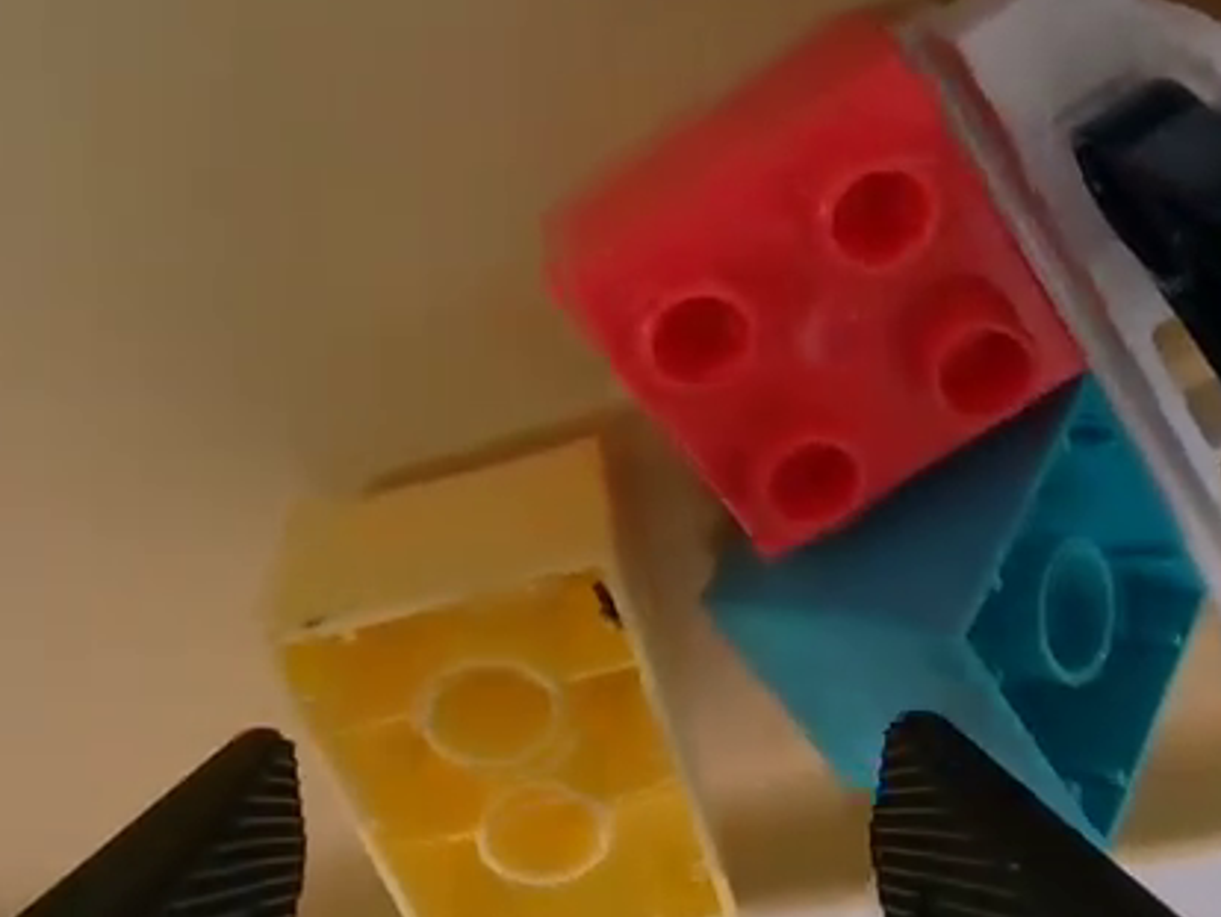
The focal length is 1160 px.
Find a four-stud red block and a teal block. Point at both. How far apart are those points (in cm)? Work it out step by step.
Four-stud red block: pixel (800, 302), depth: about 9.2 cm
Teal block: pixel (1051, 605), depth: about 10.5 cm
Gap across the image: about 3.7 cm
Depth gap = 10.5 - 9.2 = 1.3 cm
Total distance = sqrt(gap across the image^2 + depth gap^2) = sqrt(3.7^2 + 1.3^2) = 3.9 cm
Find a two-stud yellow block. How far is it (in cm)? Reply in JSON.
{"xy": [508, 744], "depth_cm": 10.9}
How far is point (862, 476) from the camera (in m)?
0.10
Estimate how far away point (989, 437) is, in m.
0.11
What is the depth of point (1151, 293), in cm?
9.4
